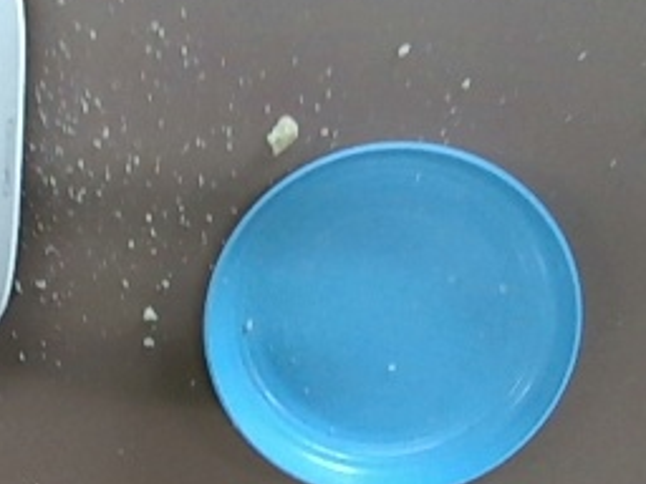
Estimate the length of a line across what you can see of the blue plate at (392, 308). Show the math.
True size ≈ 19.7 cm
Edge pixels: (205, 321), (581, 321)
Apparent size = 581 - 205 = 376 px
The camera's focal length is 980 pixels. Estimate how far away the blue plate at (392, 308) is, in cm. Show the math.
Depth = focal length × true size / apparent size = 980 × 19.7 / 376 = 51.3 cm
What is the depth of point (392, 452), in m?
0.545
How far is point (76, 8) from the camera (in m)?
0.499
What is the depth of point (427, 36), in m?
0.498
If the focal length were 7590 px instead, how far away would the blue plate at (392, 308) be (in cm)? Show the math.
Depth = focal length × true size / apparent size = 7590 × 19.7 / 376 = 397.7 cm
